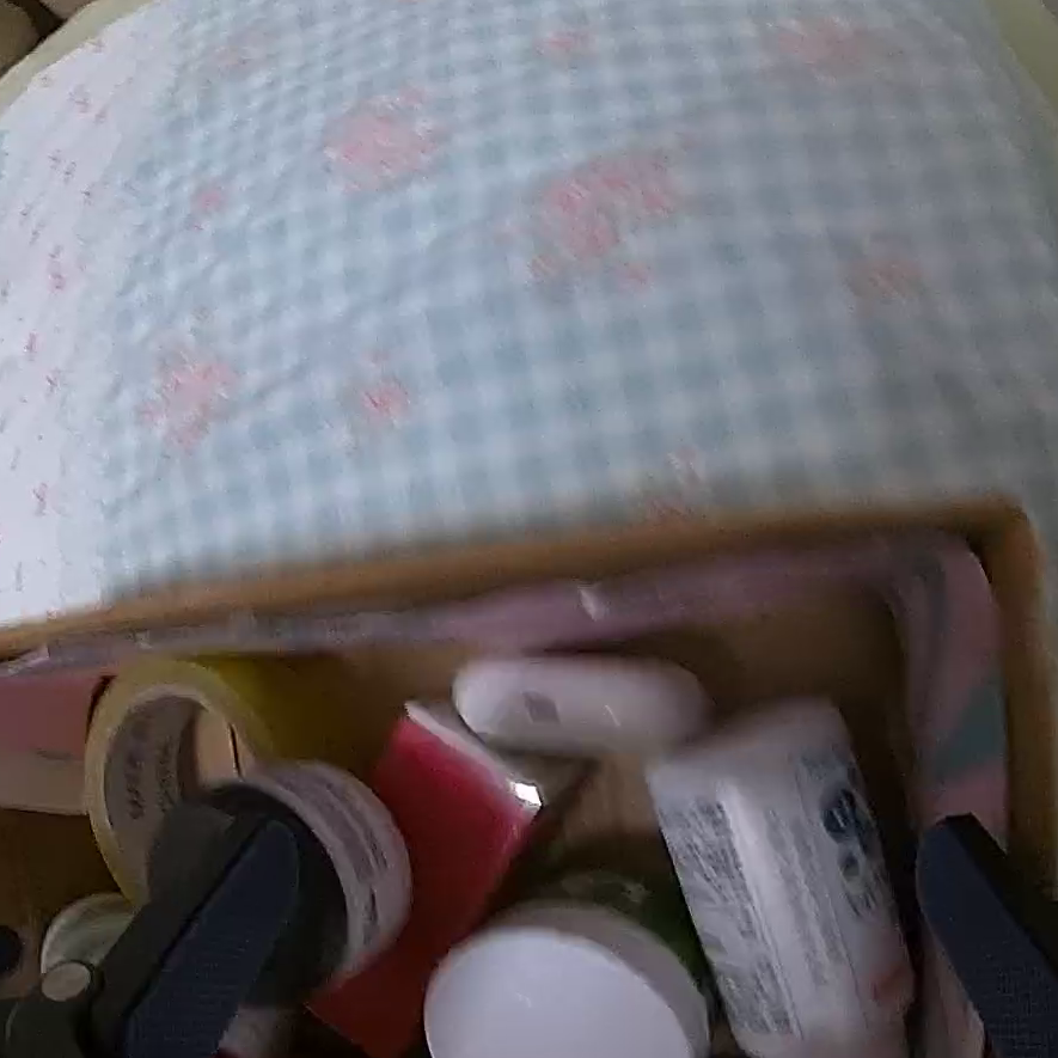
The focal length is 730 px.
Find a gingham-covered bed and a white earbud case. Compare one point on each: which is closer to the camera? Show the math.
Gingham-covered bed: at (603, 216), depth: about 20.6 cm
White earbud case: at (579, 707), depth: about 16.7 cm
Comparison: 16.7 < 20.6
Answer: white earbud case
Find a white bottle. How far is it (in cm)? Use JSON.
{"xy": [782, 898], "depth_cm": 14.5}
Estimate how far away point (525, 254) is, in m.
0.211
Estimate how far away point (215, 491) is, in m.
0.235
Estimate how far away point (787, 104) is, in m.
0.194
